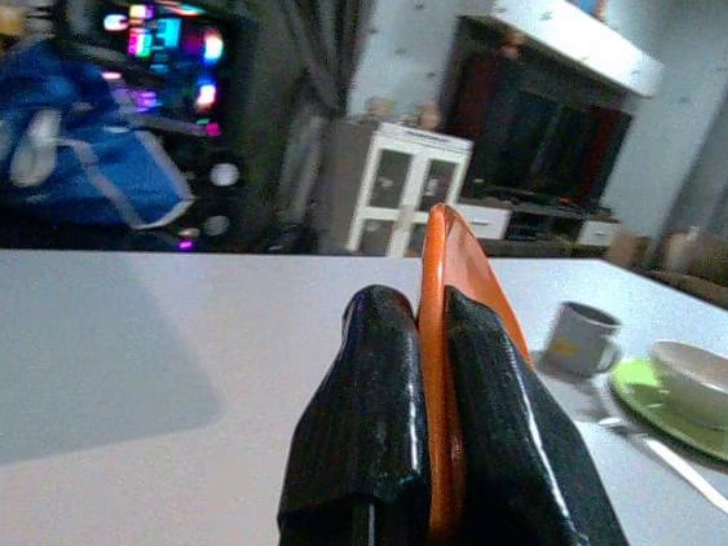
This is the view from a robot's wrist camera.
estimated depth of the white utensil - 51 cm.
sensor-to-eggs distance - No eggs in this image.
